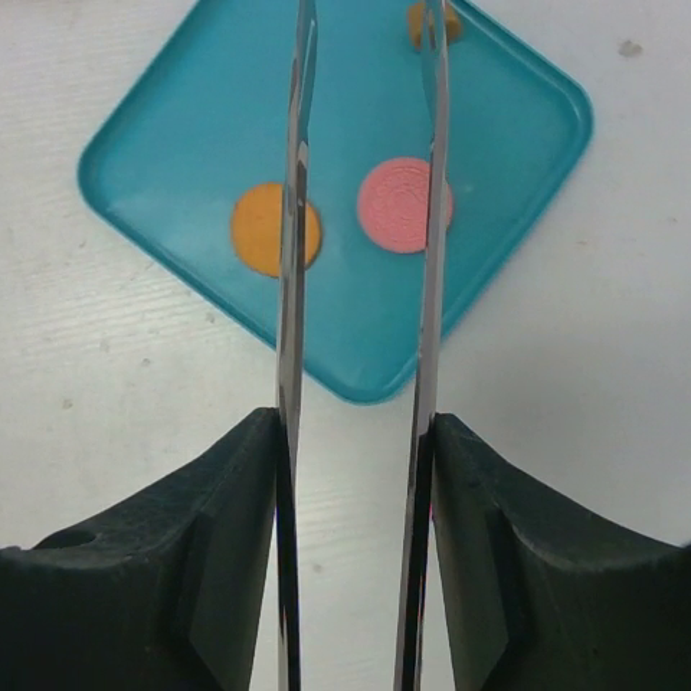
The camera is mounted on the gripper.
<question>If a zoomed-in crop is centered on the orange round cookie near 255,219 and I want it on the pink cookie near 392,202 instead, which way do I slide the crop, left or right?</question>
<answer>right</answer>
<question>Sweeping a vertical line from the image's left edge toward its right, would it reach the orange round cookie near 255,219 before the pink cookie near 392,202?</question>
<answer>yes</answer>
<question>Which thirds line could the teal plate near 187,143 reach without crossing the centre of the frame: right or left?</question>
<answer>left</answer>
